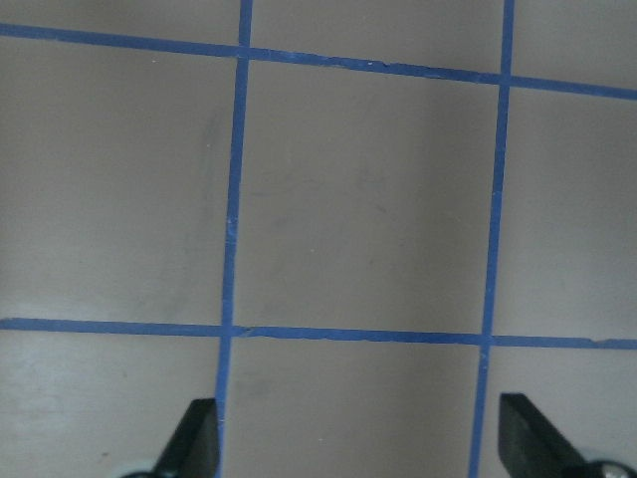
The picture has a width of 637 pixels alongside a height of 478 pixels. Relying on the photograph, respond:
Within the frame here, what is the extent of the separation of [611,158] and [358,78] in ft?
0.832

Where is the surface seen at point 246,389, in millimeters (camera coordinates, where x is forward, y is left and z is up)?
(407, 65, -132)

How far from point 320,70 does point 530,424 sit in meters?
0.346

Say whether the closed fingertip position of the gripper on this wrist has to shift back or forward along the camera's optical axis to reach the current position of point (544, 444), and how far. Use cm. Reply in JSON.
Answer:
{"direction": "back", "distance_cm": 4.6}

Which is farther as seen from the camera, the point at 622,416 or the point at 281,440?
the point at 622,416

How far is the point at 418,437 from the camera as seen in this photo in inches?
16.83

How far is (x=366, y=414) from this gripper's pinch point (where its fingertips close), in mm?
282

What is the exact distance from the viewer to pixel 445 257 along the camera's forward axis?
16.65 inches

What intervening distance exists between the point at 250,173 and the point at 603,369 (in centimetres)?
38.4

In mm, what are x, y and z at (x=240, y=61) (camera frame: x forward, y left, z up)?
(394, 68, 151)

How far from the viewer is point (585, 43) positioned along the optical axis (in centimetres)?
43.0

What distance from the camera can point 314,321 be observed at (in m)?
0.411

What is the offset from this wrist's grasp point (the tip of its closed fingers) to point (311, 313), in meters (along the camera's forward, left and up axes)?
(0.250, 0.020, -0.008)

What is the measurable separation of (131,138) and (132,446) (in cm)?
26.2

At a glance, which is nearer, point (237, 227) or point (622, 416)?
point (237, 227)

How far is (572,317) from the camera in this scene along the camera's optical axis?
440mm

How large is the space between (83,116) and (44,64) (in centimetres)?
5.1

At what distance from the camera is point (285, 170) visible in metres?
0.402

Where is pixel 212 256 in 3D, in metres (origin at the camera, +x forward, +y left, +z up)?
(0.398, 0.093, -0.015)

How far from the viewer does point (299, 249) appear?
0.407 m

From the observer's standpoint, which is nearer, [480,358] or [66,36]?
[66,36]

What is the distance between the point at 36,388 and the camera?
38.5cm

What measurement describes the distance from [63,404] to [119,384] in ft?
0.161

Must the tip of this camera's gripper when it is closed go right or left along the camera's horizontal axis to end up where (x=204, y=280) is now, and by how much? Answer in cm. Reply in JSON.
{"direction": "left", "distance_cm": 11.2}

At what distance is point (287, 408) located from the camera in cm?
41.2
